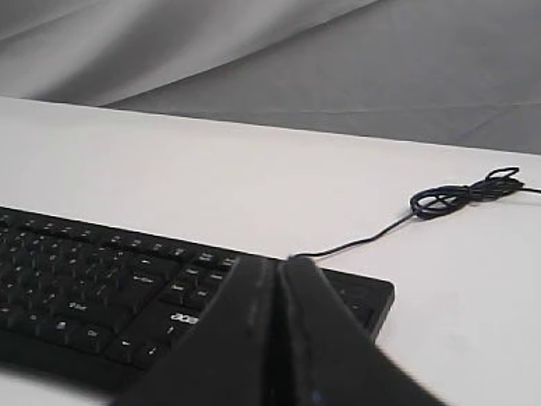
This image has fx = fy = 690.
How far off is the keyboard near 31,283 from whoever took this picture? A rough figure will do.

480 mm

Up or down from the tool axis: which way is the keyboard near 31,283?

Down

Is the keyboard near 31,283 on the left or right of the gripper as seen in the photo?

Left

